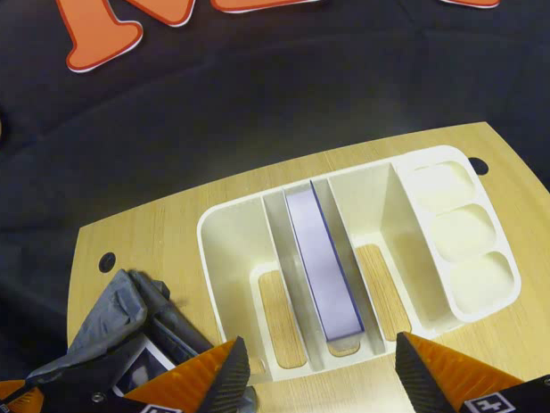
> Tell me the distance between the cream bookshelf near x=237, y=229 and the spot at pixel x=143, y=171.
1) 31 centimetres 2) 16 centimetres
1)
> Tell me the distance between the spot at pixel x=335, y=37 and the wooden bench near x=539, y=318.
1) 36 centimetres 2) 63 centimetres
2)
> Tell me the distance between the spot at pixel x=283, y=317 and the spot at pixel x=203, y=185.
1) 39 centimetres 2) 72 centimetres 3) 134 centimetres 4) 246 centimetres
1)
> Tell me the distance between the spot at pixel x=166, y=118 and the spot at pixel x=387, y=353.
1) 57 centimetres 2) 105 centimetres
1)
